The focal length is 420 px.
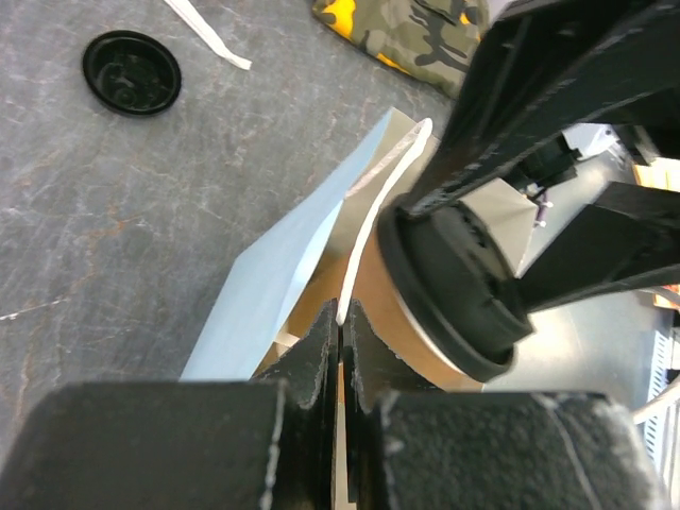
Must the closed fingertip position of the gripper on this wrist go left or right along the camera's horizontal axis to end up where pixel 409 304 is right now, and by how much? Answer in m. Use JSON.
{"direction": "right", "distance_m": 0.024}

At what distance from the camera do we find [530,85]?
0.461ft

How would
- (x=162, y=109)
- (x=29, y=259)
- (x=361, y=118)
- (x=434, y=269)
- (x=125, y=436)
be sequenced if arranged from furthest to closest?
(x=361, y=118) → (x=162, y=109) → (x=29, y=259) → (x=434, y=269) → (x=125, y=436)

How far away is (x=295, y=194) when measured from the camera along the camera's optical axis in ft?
1.586

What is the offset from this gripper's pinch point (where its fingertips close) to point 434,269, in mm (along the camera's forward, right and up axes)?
(4, 34, 14)

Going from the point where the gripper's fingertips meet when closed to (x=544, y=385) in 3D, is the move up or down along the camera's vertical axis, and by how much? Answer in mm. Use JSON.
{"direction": "down", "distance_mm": 164}

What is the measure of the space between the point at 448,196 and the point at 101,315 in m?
0.346

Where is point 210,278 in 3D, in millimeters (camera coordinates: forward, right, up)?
(421, -136, -23)

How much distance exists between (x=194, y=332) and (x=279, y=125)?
25.6cm

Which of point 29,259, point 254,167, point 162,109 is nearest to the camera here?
point 29,259

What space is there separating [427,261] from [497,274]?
0.041 m

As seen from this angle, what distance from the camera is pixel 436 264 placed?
0.154 m

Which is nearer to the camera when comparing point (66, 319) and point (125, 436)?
point (125, 436)

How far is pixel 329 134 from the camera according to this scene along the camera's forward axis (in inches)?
20.65

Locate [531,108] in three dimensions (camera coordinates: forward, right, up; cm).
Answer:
(12.3, 5.5, 4.4)

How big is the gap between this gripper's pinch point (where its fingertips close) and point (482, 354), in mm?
57

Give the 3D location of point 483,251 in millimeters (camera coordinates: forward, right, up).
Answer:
(182, 60, 2)

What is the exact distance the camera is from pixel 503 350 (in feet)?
0.538

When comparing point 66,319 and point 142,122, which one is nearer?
point 66,319

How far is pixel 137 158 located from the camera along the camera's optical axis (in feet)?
1.361

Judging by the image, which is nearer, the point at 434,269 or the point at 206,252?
the point at 434,269

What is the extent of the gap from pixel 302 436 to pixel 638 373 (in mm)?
829

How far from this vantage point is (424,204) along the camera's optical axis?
15.8cm

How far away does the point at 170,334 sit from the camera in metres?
0.392

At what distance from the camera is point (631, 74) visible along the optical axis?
10.4 centimetres

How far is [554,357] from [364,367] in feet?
2.013

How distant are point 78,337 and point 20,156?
171mm
